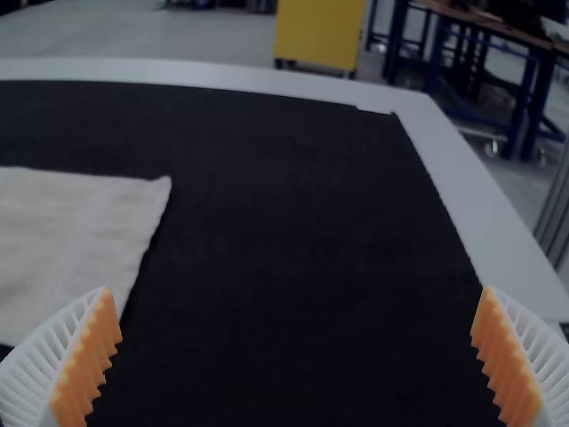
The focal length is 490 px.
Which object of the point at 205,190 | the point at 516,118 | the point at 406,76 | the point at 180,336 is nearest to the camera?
the point at 180,336

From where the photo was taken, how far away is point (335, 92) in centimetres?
96.7

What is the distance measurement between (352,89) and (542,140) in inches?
124.65

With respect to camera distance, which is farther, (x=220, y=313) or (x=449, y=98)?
(x=449, y=98)

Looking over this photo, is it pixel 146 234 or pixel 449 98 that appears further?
pixel 449 98

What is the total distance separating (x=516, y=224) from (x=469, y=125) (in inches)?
109.68

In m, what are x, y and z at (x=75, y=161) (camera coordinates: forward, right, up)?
(0.559, -0.272, 0.079)

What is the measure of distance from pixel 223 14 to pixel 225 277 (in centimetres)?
636.2

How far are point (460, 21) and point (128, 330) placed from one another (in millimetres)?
2798

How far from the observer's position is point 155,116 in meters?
0.72

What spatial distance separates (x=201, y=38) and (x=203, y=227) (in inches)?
182.69

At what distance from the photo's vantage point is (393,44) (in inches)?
161.12

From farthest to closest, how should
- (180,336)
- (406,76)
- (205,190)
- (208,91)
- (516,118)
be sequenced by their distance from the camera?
(406,76)
(516,118)
(208,91)
(205,190)
(180,336)

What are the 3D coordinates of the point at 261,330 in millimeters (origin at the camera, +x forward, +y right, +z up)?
(366, -22, -81)

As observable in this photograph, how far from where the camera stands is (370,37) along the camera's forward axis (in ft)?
17.28

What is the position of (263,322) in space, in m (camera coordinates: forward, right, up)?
(0.374, -0.021, -0.076)

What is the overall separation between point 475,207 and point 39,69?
945 millimetres

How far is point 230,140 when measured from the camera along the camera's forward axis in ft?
2.20

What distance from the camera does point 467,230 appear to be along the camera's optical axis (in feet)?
1.80

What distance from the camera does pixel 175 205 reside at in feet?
1.65

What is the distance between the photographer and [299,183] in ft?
1.91

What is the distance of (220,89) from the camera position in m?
0.87

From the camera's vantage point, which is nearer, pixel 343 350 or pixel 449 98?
pixel 343 350
